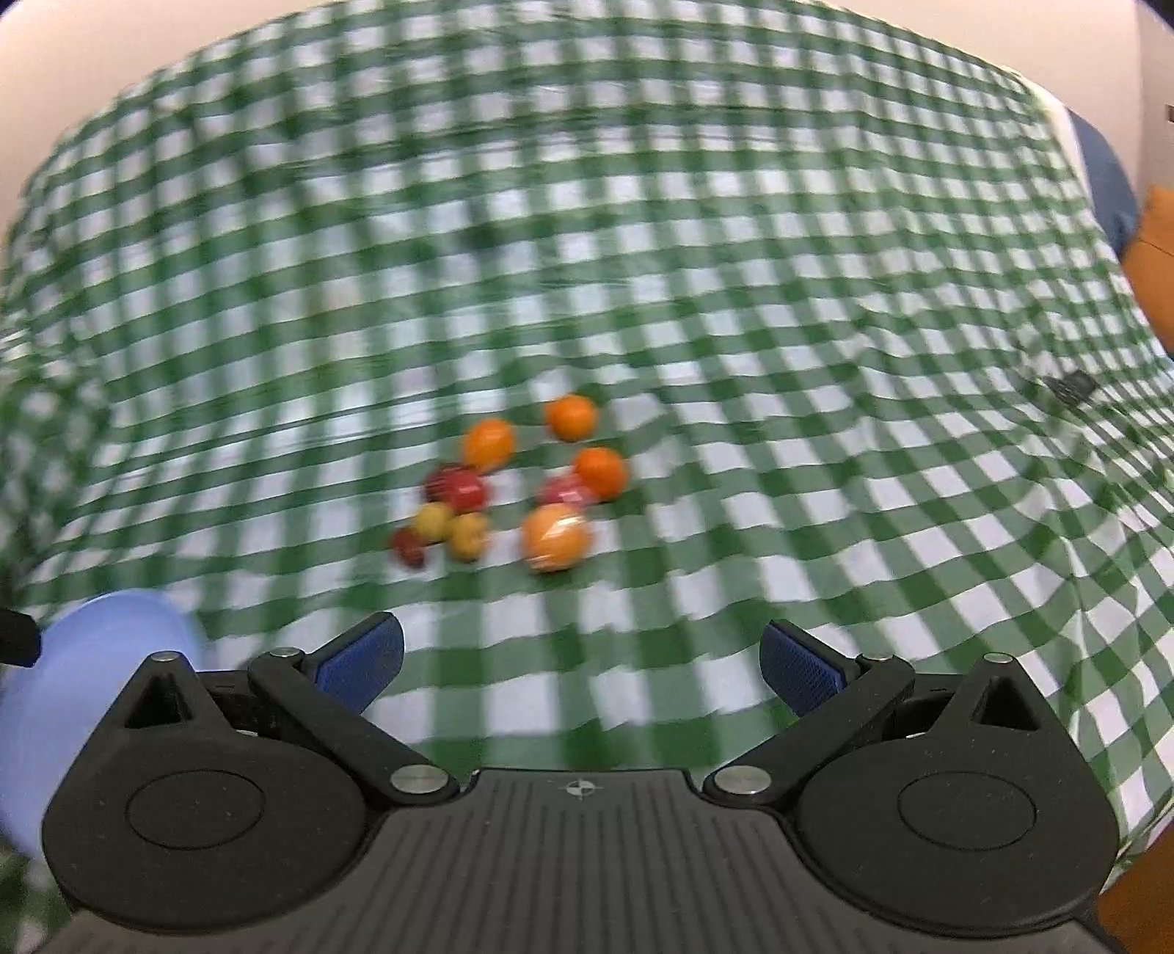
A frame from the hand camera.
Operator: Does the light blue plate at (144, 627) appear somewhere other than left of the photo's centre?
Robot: No.
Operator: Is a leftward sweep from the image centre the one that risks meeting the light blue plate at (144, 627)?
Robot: Yes.
